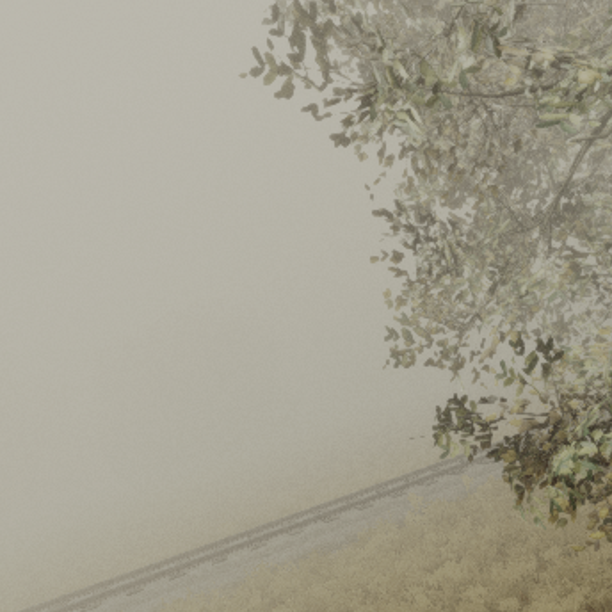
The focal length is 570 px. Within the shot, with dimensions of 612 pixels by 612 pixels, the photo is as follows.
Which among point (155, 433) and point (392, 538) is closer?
point (392, 538)

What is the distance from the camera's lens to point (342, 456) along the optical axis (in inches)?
1354

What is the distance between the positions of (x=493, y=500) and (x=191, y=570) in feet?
28.0

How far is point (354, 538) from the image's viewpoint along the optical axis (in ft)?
50.0

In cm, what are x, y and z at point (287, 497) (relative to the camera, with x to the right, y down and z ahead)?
(-60, 810, 2439)

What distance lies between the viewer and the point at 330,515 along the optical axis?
17.1 meters

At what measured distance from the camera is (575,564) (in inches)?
349

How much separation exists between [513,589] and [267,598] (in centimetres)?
614

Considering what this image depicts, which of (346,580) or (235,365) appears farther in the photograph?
(235,365)

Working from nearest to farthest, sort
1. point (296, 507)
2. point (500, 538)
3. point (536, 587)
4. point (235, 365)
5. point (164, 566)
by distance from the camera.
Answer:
point (536, 587) → point (500, 538) → point (164, 566) → point (296, 507) → point (235, 365)

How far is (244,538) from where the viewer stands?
722 inches

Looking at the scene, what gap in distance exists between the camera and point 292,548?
615 inches

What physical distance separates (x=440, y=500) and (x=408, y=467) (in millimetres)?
10026

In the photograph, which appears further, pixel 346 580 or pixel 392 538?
pixel 392 538

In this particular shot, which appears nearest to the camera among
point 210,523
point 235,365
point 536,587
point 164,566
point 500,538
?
point 536,587

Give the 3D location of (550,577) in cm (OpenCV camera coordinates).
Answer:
(415, 460, 903)

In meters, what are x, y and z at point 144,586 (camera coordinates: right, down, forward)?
(-4.12, 7.50, 16.05)
